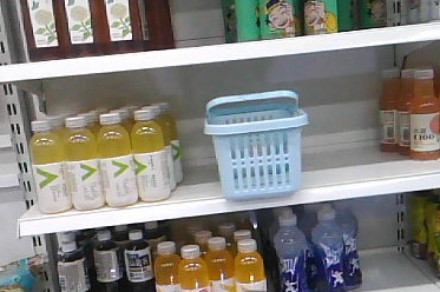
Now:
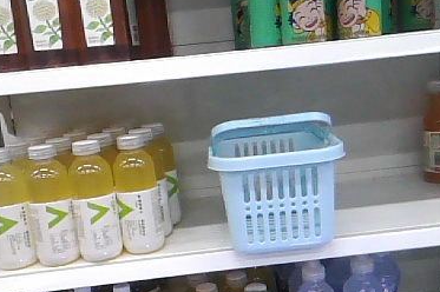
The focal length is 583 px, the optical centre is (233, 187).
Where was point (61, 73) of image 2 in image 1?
[92, 61]
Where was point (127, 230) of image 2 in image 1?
[142, 183]
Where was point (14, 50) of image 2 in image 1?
[56, 43]
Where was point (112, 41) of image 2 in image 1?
[130, 37]
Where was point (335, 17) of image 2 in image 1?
[302, 18]
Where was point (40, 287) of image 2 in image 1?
[75, 226]
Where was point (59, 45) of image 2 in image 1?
[90, 39]
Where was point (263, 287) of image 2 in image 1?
[248, 232]
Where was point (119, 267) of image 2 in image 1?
[136, 211]
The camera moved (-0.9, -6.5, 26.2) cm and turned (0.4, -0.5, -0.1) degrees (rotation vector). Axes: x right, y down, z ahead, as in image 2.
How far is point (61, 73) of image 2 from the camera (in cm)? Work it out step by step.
Same point in image 1: (92, 61)
Lens distortion: small
Without the rotation = (92, 61) rotated by (-0.4, 0.5, 0.1) degrees = (98, 65)
Disparity in x = 98 - 61 = 37 px
Pixels from centre = 98 - 233 = -135 px
Depth = (focal length × move right - pixels from centre × move ahead) / disparity = (583 × (-0.9) - (-135) × 26.2) / 37 = (-524.7 - (-3537)) / 37 = 3012.3 / 37 = 81.4 cm
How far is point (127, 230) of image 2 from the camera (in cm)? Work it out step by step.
Same point in image 1: (142, 183)
Lens distortion: small
Without the rotation = (142, 183) rotated by (-0.4, 0.5, 0.1) degrees = (147, 187)
Disparity in y = 187 - 230 = -43 px
Pixels from centre = 187 - 187 = 0 px
Depth = (focal length × move down - pixels from centre × move ahead) / disparity = (583 × (-6.5) - 0 × 26.2) / (-43) = (-3789.5 - 0) / (-43) = -3789.5 / (-43) = 88.1 cm
